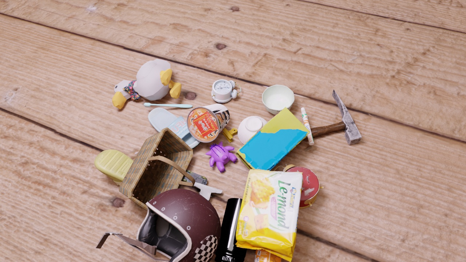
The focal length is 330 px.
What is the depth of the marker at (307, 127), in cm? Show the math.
Edge pixels: (302, 107), (312, 145)
Actual span parallel to the image plane ~ 13.4 cm
Apparent span = sqrt((312 - 302)**2 + (145 - 107)**2) = 39 px
Depth = focal length * actual span / apparent span = 330 * 13.4 / 39 = 113.4 cm
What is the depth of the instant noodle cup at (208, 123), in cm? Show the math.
Edge pixels: (186, 120), (229, 120)
Actual span parallel to the image plane ~ 14.6 cm
Apparent span = 229 - 186 = 43 px
Depth = focal length * actual span / apparent span = 330 * 14.6 / 43 = 112.0 cm
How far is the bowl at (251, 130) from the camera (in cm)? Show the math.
Edge pixels: (239, 140), (263, 118)
Actual span parallel to the image plane ~ 11.3 cm
Apparent span = sqrt((263 - 239)**2 + (140 - 118)**2) = 33 px
Depth = focal length * actual span / apparent span = 330 * 11.3 / 33 = 113.0 cm
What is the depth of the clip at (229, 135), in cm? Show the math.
Edge pixels: (222, 132), (237, 132)
Actual span parallel to the image plane ~ 5.4 cm
Apparent span = 237 - 222 = 15 px
Depth = focal length * actual span / apparent span = 330 * 5.4 / 15 = 118.8 cm
